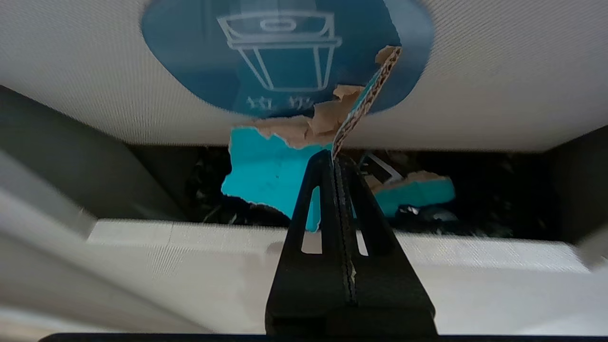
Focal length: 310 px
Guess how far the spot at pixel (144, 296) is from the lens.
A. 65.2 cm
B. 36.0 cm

B

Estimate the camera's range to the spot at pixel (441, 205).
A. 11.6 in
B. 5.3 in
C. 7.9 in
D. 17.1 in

A

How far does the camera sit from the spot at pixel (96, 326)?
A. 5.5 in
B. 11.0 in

B

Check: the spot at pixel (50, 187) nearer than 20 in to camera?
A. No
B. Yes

B

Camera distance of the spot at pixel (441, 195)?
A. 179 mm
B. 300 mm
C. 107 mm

B

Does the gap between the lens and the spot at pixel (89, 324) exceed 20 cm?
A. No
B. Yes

B

